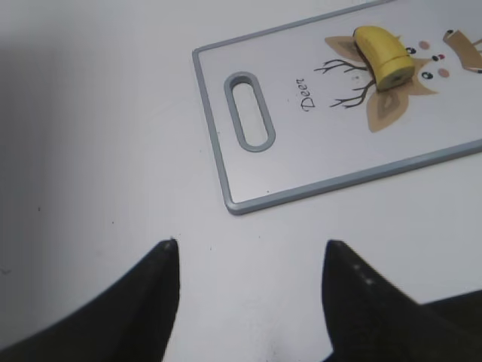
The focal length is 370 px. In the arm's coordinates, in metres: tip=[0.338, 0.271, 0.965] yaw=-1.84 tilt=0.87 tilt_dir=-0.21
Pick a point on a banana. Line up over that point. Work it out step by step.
Banana: at (390, 62)
Where the gripper would land: (262, 329)
Offset right in the image ≈ 0.131 m
Offset up in the image ≈ 0.239 m
Image right, in the arm's axes = (cos(yaw), sin(yaw)) = (cos(-1.84), sin(-1.84)) = (-0.266, -0.964)
Image up, in the arm's axes = (-sin(yaw), cos(yaw)) = (0.964, -0.266)
Move = offset right × image right + offset up × image up = 0.131 × (-0.266, -0.964) + 0.239 × (0.964, -0.266) = (0.196, -0.190) m
Goal = tip + move = (0.338, 0.271) + (0.196, -0.190) = (0.534, 0.081) m
Length of the move = √(0.196² + (-0.190)²) = 0.273 m
Already lined up (within 0.02 m)? 0.273 ≥ 0.02, so no
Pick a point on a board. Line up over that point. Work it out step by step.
Board: at (339, 133)
Where the gripper would land: (262, 329)
Offset right in the image ≈ 0.079 m
Offset up in the image ≈ 0.175 m
Image right, in the arm's axes = (cos(yaw), sin(yaw)) = (cos(-1.84), sin(-1.84)) = (-0.266, -0.964)
Image up, in the arm's axes = (-sin(yaw), cos(yaw)) = (0.964, -0.266)
Move = offset right × image right + offset up × image up = 0.079 × (-0.266, -0.964) + 0.175 × (0.964, -0.266) = (0.148, -0.123) m
Goal = tip + move = (0.338, 0.271) + (0.148, -0.123) = (0.486, 0.148) m
Length of the move = √(0.148² + (-0.123)²) = 0.192 m
Already lined up (within 0.02 m)? 0.192 ≥ 0.02, so no
